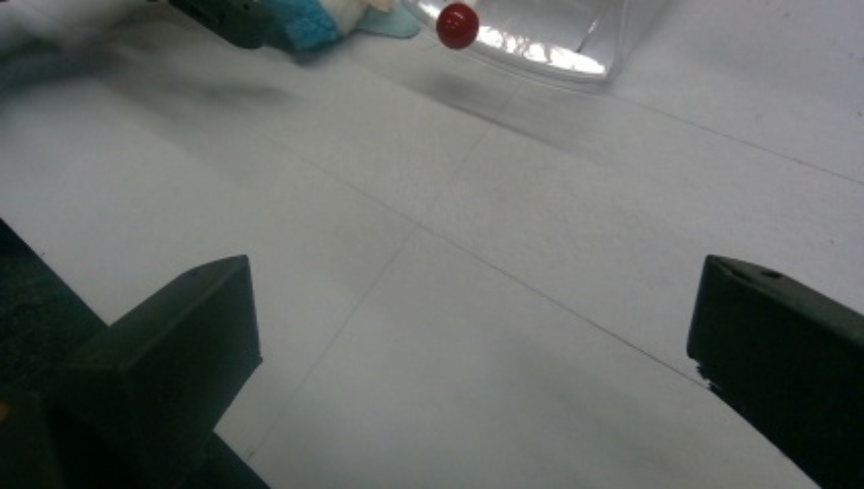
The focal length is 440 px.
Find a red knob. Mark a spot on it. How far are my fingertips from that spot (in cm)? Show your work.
Where the fingertips would meet: pixel (466, 269), depth ≈ 11.2 cm
Red knob: pixel (457, 25), depth ≈ 17.5 cm
Forward = object depth - fingertip depth = 17.5 - 11.2 = 6.3 cm
Right of the fingertips ≈ 0.2 cm
Down from the fingertips ≈ -9.3 cm
Total distance = sqrt(forward^2 + right^2 + down^2) = sqrt(6.3^2 + 0.2^2 + (-9.3)^2) = 11.2 cm
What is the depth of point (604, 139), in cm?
18.2
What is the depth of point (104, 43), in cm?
27.3
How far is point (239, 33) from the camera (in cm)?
19.6
